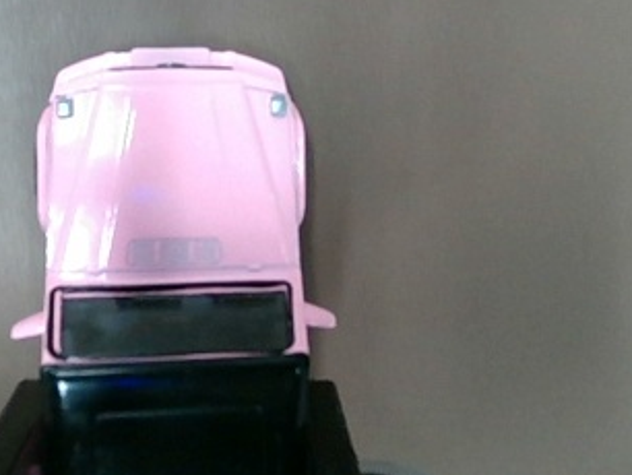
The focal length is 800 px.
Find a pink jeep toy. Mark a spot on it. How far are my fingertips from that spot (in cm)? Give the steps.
Where the fingertips would meet: pixel (175, 421), depth ≈ 16.4 cm
Pink jeep toy: pixel (170, 149), depth ≈ 14.2 cm
Ahead = object depth - fingertip depth = 14.2 - 16.4 = -2.2 cm
Right of the fingertips ≈ 0.1 cm
Down from the fingertips ≈ -5.7 cm
Total distance = √(ahead² + right² + down²) = √((-2.2)² + 0.1² + (-5.7)²) = 6.1 cm
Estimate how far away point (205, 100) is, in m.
0.144
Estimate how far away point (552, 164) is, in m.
0.180
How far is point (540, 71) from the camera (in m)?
0.179
